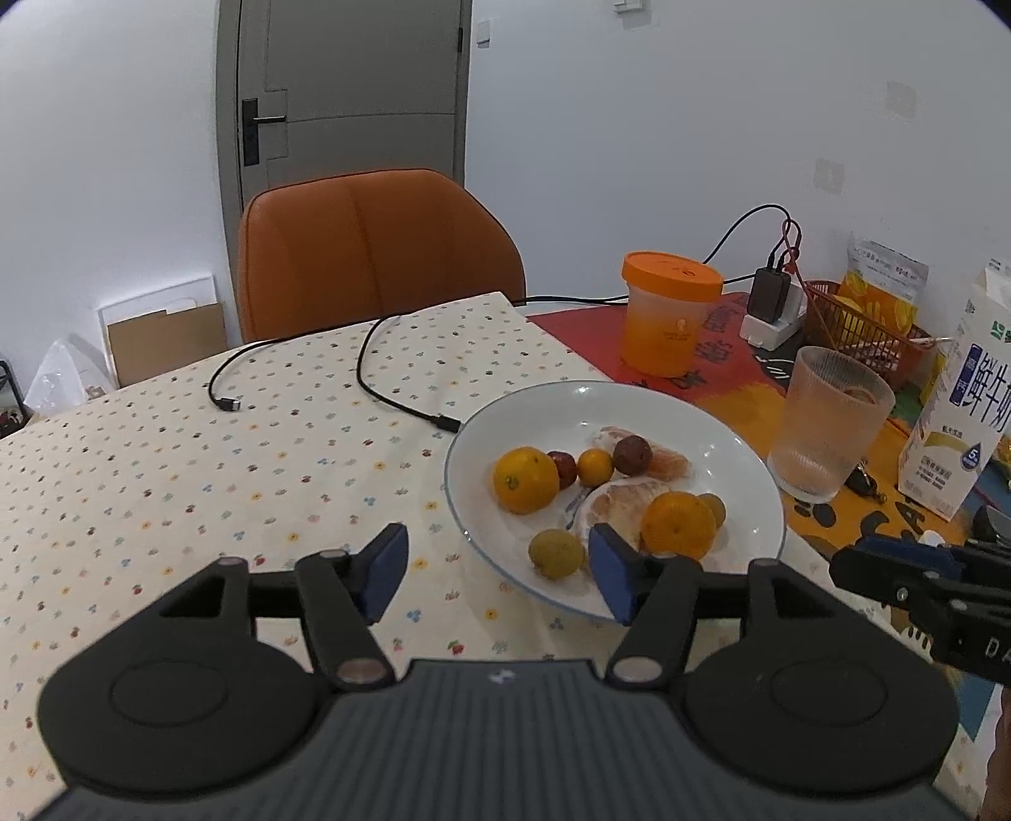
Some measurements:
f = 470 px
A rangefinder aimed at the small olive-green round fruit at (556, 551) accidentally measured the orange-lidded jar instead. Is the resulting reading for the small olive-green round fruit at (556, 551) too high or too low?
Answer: Too high
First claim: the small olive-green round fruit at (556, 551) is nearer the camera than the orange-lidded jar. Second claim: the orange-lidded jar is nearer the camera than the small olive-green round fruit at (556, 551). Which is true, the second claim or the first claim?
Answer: The first claim
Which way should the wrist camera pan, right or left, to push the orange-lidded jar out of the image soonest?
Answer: Left
